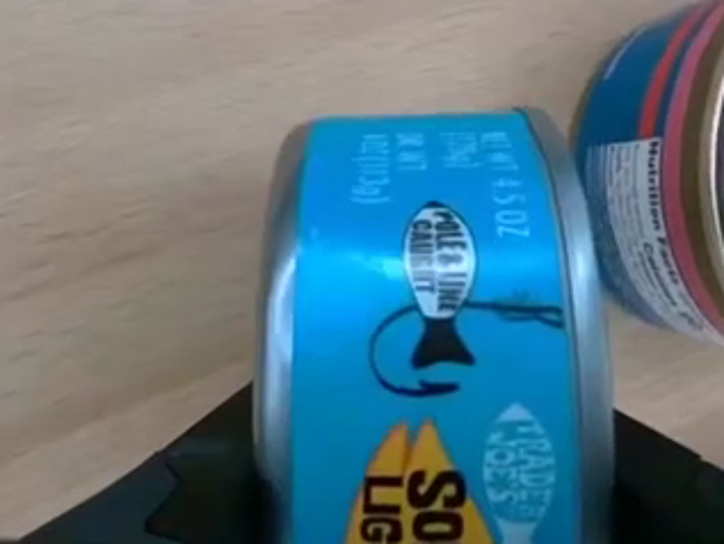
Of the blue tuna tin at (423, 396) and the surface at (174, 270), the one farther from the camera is the surface at (174, 270).
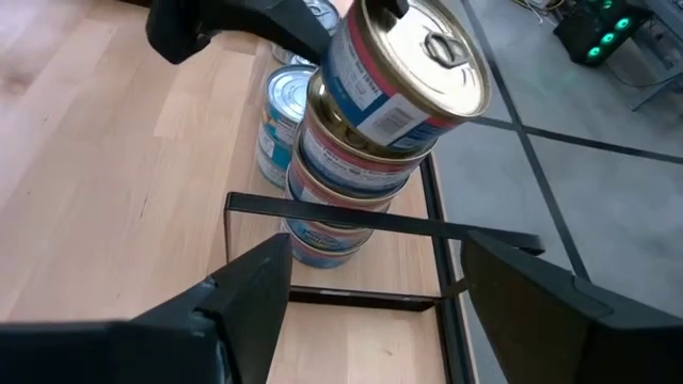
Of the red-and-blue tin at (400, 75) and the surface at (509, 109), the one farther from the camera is the surface at (509, 109).
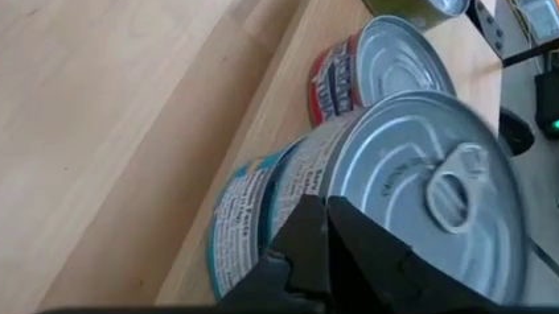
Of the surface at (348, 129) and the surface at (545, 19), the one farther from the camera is the surface at (545, 19).
